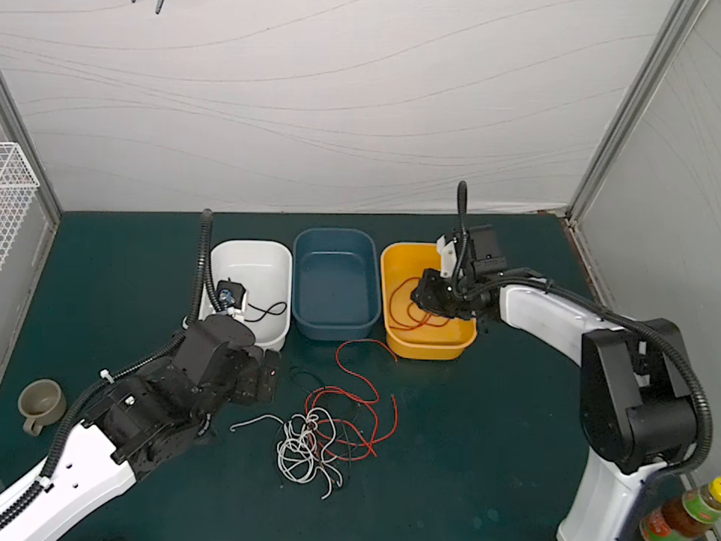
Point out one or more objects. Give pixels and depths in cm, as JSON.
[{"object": "bottle with yellow cap", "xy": [669, 527], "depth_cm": 74.3}, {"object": "blue plastic bin", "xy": [338, 274], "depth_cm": 112.8}]
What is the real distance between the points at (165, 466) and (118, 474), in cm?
4.5
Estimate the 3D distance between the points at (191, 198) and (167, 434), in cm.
79.8
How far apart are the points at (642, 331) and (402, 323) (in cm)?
52.4
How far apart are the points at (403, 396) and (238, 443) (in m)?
0.295
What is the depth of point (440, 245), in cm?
95.2
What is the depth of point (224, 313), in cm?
61.6
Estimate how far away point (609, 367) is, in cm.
52.4
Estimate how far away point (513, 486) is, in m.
0.864
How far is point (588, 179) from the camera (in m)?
1.187
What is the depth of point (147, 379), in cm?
55.8
